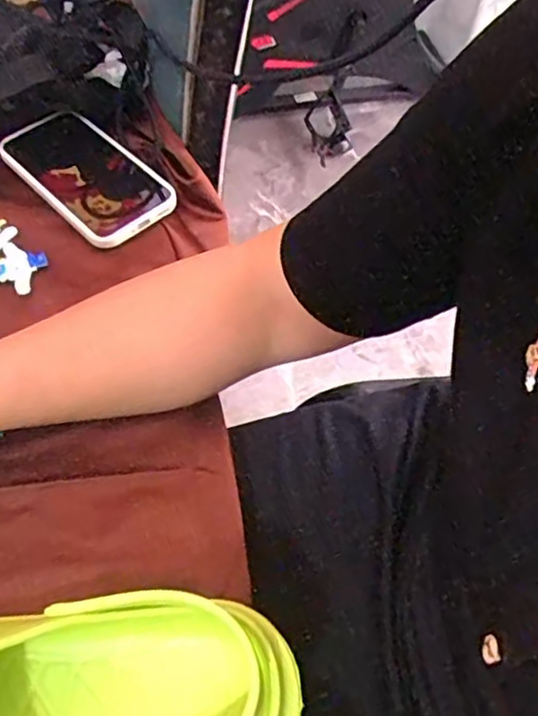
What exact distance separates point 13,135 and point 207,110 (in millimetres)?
183

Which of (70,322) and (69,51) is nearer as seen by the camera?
(70,322)

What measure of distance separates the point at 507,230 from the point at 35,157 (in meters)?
0.435

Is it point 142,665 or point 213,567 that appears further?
point 213,567

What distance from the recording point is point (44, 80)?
53.3 cm

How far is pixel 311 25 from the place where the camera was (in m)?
1.349

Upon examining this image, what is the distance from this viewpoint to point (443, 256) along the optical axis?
0.370 m

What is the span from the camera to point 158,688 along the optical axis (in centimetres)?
32.6

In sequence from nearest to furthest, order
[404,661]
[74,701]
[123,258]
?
[74,701], [404,661], [123,258]

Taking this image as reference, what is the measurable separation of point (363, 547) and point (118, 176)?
0.421 meters

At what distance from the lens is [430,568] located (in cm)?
39.4

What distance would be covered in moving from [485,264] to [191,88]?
28.4cm

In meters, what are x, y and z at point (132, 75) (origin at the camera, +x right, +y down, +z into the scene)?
(-0.116, -0.242, 0.535)

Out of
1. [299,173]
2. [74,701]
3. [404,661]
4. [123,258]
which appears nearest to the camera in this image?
[74,701]

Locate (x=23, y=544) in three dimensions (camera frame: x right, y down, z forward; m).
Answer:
(-0.143, 0.108, 0.375)

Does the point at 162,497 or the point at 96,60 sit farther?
the point at 96,60

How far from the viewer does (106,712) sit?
0.318 meters

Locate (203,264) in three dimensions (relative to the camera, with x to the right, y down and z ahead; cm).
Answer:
(-4.3, -6.2, 41.9)

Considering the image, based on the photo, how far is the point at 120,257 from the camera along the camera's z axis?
1.646ft

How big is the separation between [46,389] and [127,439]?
63 mm

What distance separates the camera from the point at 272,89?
1.438 meters

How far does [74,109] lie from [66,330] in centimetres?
26.9

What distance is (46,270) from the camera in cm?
48.5
